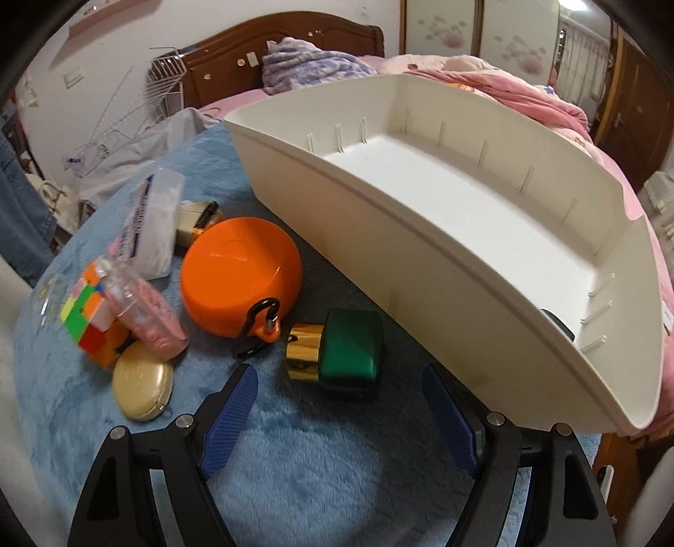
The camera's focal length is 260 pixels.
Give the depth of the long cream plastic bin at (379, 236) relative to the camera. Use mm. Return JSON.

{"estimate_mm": 103}

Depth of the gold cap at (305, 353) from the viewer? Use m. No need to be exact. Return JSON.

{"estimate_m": 0.12}

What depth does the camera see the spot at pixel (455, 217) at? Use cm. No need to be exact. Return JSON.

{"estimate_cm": 20}

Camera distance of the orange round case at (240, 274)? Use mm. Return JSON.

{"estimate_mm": 128}

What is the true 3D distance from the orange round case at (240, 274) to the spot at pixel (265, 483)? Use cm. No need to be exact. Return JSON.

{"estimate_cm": 11}

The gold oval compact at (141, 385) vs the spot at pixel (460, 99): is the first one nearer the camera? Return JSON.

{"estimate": true}

